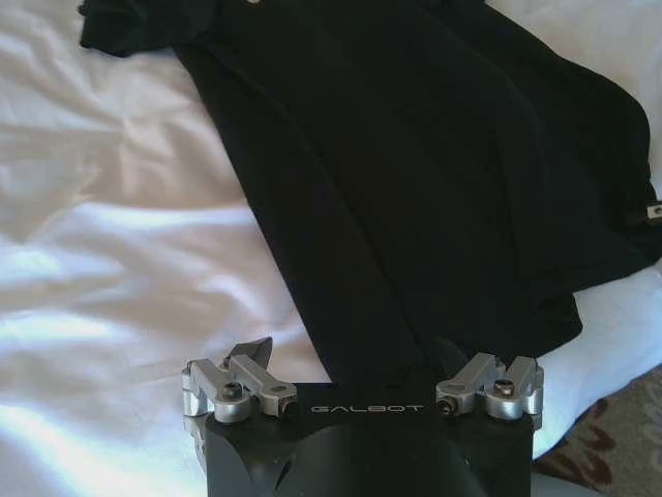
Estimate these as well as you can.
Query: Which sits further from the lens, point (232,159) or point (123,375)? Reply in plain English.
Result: Farther: point (232,159)
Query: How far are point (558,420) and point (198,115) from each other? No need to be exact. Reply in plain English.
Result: The distance is about 15 inches.
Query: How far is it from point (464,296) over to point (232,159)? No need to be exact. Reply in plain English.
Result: Somewhere around 8 inches.
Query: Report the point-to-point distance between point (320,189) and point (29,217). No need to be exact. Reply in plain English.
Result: Looks like 8 inches.
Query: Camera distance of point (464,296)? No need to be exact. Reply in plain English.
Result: That's 11 inches.
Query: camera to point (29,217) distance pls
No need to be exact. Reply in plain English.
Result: It's about 11 inches away.
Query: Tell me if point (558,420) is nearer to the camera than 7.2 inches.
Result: no
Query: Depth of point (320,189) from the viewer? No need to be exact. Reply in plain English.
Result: 12 inches, roughly.
